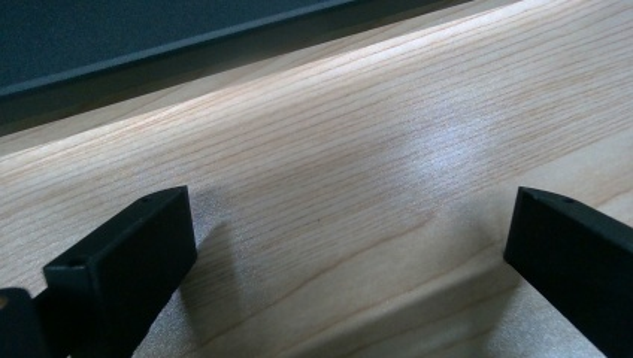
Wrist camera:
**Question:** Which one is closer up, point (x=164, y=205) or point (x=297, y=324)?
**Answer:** Point (x=164, y=205)

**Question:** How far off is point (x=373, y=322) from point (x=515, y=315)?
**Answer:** Approximately 0.055 m

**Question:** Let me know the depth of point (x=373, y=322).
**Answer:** Approximately 0.121 m

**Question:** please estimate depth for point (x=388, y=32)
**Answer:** Approximately 0.160 m

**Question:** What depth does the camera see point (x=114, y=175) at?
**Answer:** Approximately 0.134 m

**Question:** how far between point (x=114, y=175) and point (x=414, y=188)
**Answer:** Approximately 0.125 m

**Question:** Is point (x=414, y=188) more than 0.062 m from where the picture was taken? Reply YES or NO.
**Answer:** YES

